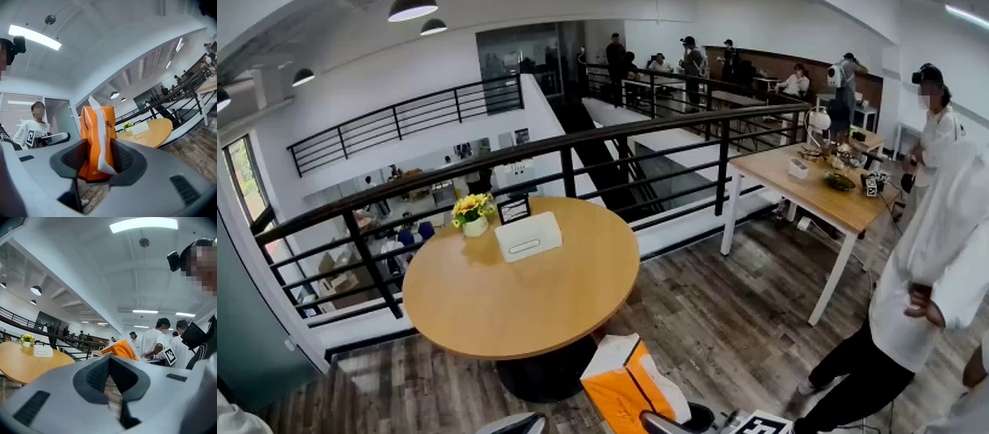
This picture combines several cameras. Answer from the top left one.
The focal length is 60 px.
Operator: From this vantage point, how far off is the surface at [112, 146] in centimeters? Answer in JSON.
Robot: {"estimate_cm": 10}
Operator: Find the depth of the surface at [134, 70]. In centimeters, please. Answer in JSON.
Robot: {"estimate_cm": 406}
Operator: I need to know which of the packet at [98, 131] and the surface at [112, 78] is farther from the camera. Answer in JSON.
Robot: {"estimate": "surface at [112, 78]"}
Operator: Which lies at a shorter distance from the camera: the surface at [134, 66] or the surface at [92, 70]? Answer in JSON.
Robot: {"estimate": "surface at [92, 70]"}
